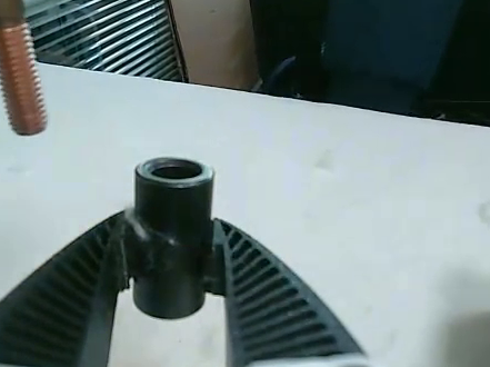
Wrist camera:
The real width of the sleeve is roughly 2.3 cm.
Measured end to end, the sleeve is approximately 4.3 cm.
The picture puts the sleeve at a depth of 12.7 cm.
